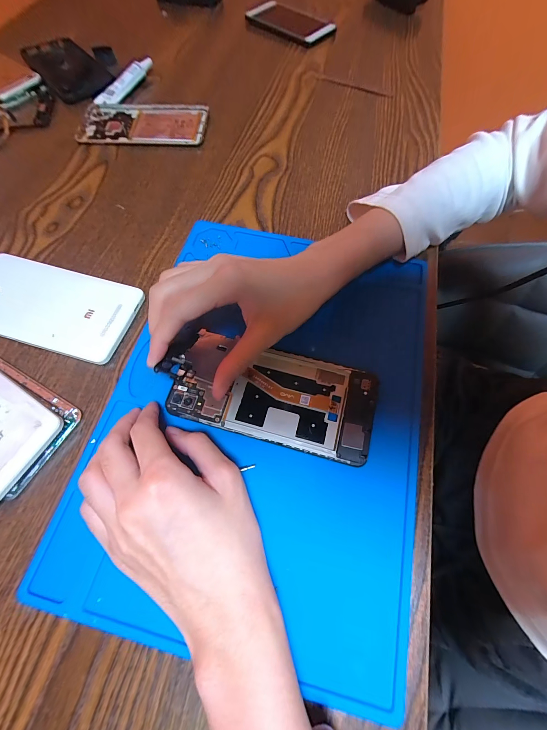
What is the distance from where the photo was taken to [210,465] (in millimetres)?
179

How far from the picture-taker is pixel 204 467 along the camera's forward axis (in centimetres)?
17.9

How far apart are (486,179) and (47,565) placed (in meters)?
0.437

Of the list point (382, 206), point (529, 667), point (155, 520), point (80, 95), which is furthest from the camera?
point (80, 95)

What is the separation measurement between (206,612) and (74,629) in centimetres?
9.5

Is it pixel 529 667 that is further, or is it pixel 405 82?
pixel 405 82

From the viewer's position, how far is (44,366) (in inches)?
9.50

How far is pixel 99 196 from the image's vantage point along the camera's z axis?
32.2 cm

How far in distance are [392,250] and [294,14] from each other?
53.6 cm

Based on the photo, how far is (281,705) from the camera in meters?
0.130

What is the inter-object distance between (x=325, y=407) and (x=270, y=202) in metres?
0.229

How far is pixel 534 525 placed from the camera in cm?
27.2

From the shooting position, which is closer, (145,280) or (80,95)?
(145,280)

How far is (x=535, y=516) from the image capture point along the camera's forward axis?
0.273m

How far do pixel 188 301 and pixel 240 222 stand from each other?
159 millimetres

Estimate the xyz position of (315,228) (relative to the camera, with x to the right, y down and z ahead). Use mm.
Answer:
(42, -138, 299)

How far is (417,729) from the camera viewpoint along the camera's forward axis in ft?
0.513

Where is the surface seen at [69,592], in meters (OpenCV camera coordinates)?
(-0.124, 0.138, 0.179)

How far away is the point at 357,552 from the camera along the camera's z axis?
18.9cm

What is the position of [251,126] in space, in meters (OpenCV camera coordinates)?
(-0.028, -0.297, 0.370)

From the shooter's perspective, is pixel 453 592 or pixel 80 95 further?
pixel 80 95

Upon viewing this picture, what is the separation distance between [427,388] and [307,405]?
0.317ft

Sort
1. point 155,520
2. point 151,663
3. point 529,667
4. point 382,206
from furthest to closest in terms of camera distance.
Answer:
point 529,667 → point 382,206 → point 151,663 → point 155,520
